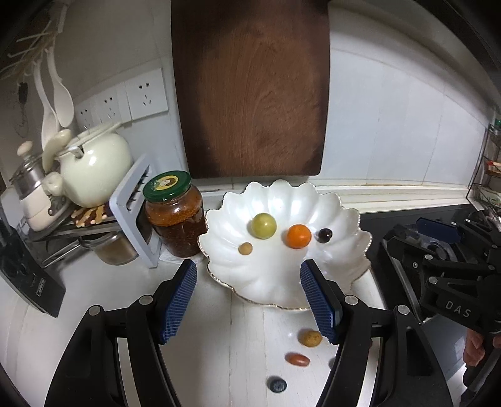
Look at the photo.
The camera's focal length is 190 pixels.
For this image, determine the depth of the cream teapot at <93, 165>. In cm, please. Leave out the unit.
22.9

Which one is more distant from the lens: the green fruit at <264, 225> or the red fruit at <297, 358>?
green fruit

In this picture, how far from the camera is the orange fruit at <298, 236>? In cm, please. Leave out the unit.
32.8

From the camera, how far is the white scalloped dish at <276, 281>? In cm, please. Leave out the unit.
29.6

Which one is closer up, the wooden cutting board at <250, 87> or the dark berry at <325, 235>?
wooden cutting board

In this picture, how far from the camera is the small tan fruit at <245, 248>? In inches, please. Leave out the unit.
13.5

